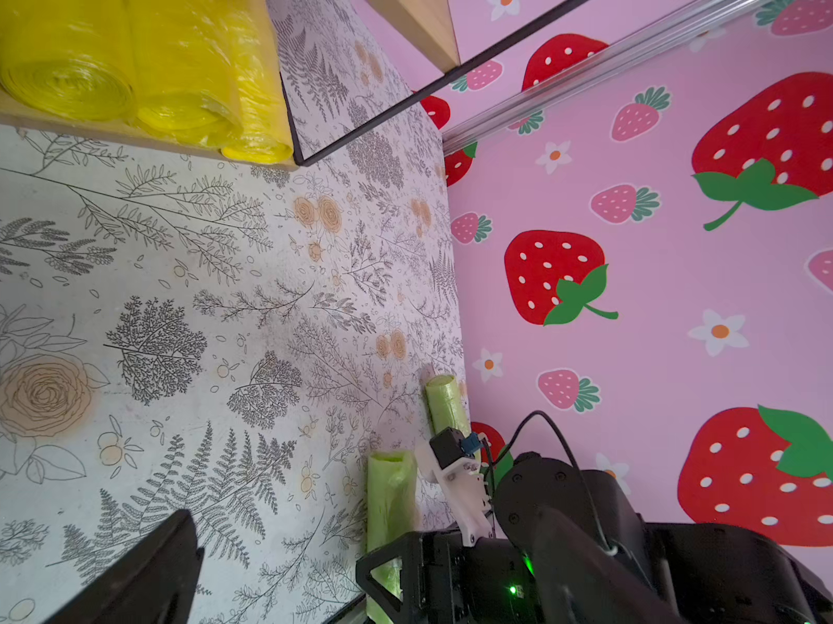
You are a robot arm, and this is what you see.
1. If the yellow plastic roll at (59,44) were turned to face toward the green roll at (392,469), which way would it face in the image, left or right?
right
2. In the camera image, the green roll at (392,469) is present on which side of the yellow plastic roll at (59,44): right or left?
right
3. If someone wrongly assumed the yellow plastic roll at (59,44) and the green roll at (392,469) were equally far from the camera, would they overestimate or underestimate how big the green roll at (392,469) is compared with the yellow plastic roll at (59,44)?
underestimate
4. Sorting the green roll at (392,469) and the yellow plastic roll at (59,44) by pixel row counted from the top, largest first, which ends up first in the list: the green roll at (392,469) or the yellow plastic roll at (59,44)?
the green roll
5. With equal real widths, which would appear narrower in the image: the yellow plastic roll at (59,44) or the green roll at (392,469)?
the green roll
